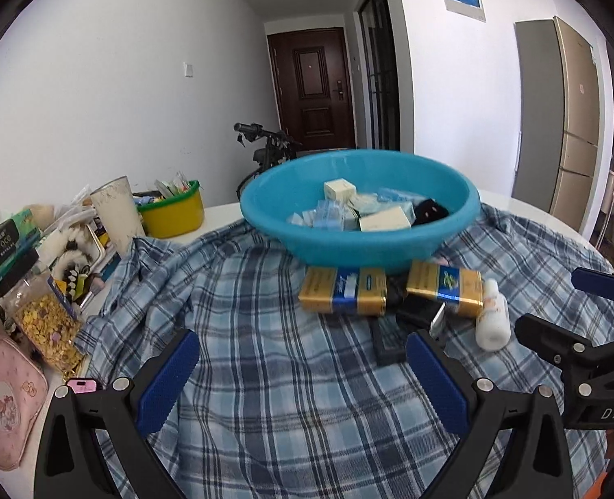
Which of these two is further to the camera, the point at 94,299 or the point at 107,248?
the point at 107,248

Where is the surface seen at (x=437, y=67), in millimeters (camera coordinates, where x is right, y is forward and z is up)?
(821, 1100, 1151)

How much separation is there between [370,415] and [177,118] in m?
1.300

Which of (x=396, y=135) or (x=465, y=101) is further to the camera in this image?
(x=396, y=135)

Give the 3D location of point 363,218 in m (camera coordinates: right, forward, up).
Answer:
(0.074, 0.324, 0.041)

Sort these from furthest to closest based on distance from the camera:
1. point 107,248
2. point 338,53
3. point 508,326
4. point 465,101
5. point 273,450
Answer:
point 338,53 → point 465,101 → point 107,248 → point 508,326 → point 273,450

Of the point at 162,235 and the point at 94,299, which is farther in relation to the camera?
the point at 162,235

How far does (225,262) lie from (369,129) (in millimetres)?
3267

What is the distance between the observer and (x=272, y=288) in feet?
1.039

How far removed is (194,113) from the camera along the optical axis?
113.3cm

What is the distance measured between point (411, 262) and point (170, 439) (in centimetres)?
31.0

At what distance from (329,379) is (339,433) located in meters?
0.054

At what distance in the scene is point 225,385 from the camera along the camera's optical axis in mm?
205

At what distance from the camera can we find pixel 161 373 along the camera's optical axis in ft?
0.232

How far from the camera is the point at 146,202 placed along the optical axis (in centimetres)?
43.9

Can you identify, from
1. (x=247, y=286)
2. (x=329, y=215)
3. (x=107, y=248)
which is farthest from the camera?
(x=107, y=248)

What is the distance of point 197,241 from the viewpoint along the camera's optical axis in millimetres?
343

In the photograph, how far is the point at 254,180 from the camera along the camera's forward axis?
1.313ft

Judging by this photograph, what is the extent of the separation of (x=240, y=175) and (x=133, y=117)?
4.024 feet

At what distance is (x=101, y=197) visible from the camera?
314mm

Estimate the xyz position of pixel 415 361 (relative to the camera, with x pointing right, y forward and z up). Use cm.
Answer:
(4.9, 9.7, -5.0)

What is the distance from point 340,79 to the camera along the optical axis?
3.349m

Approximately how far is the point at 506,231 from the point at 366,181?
0.292 meters
